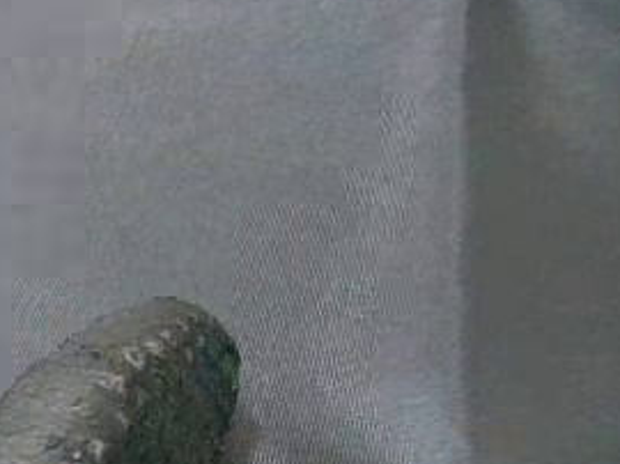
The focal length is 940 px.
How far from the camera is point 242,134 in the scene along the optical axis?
0.159m

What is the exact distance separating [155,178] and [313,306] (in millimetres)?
36

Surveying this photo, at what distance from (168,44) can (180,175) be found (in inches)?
1.34

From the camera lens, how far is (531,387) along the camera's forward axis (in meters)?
0.123

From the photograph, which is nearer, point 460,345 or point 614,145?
point 460,345

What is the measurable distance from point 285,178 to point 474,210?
1.20 inches

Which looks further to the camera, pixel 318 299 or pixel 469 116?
pixel 469 116

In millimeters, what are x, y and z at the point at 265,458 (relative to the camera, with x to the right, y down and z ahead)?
(-5, 28, 117)

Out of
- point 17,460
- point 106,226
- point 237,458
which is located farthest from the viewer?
point 106,226

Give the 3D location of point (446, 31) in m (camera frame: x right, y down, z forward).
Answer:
(0.027, -0.039, 0.182)

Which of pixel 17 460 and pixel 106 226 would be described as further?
pixel 106 226

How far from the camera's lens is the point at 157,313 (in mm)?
95

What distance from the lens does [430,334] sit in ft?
0.426

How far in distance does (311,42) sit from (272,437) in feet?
0.276

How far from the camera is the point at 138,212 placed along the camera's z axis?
0.483ft

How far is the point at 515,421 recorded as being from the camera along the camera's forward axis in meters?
0.119

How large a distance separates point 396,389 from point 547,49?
0.283 feet

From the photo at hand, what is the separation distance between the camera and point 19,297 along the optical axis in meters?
0.136

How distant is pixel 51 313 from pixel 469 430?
59 millimetres

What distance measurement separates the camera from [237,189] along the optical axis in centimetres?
15.1

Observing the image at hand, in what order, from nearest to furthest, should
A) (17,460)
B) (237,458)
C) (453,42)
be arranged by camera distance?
1. (17,460)
2. (237,458)
3. (453,42)

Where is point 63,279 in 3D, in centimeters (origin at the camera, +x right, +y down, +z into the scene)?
(-3.4, 0.7, 13.9)

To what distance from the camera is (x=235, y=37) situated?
6.98 inches
